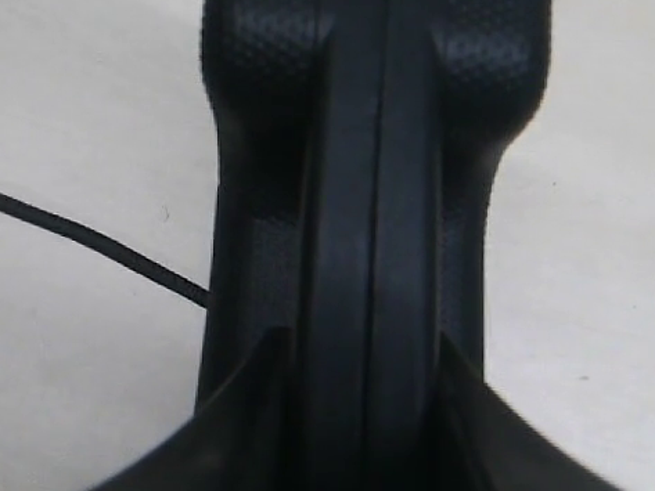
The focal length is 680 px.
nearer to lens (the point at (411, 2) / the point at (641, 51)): the point at (411, 2)
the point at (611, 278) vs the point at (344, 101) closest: the point at (344, 101)
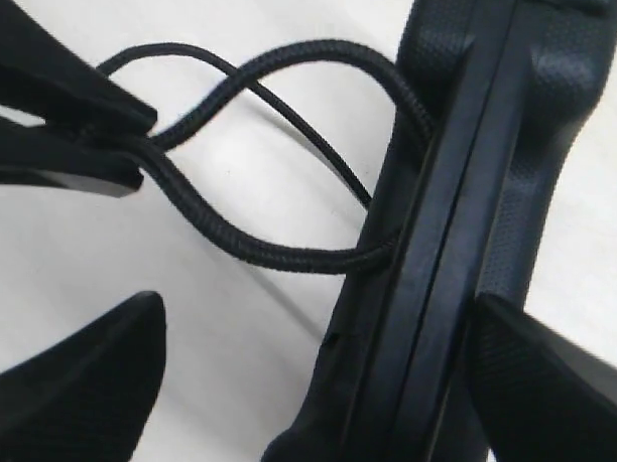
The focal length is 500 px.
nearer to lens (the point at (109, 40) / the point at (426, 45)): the point at (426, 45)
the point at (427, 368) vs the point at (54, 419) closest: the point at (54, 419)
